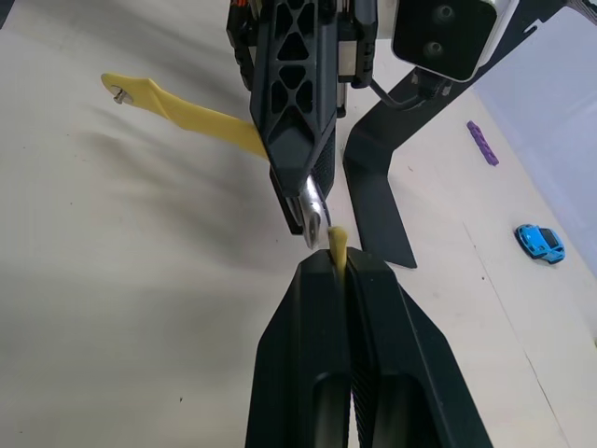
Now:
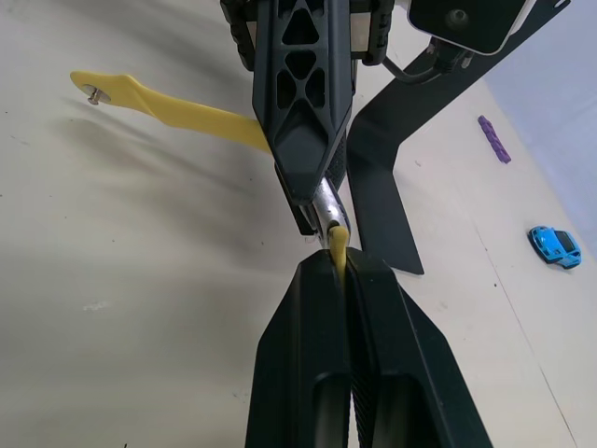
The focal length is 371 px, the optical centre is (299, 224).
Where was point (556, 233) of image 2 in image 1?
[541, 231]
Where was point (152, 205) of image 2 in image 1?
[166, 206]
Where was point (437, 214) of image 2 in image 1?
[427, 213]
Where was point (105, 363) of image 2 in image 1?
[132, 343]
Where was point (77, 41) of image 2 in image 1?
[94, 60]
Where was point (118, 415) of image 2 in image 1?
[146, 387]
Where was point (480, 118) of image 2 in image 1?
[469, 123]
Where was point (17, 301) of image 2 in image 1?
[55, 289]
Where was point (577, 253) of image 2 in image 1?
[561, 248]
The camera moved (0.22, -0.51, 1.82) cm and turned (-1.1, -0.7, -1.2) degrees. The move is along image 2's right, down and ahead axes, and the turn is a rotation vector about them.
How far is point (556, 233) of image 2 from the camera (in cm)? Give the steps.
In image 1: (541, 231)
Lens distortion: small
Without the rotation = (541, 231) rotated by (1.1, 0.7, 1.2) degrees = (547, 229)
Disparity in x = 547 − 556 = -9 px, too small to triangulate
Estimated depth ≈ 45.3 cm
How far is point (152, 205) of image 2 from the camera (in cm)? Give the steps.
In image 1: (166, 206)
Lens distortion: small
Without the rotation = (166, 206) rotated by (1.1, 0.7, 1.2) degrees = (171, 196)
Disparity in x = 171 − 152 = 19 px
Pixels from centre = 171 − 299 = -128 px
Depth = (focal length × move right − pixels from centre × move ahead) / disparity = (371 × 0.22 − (-128) × 1.82) / 19 = (81.62 − (-232.96)) / 19 = 314.58 / 19 = 16.6 cm
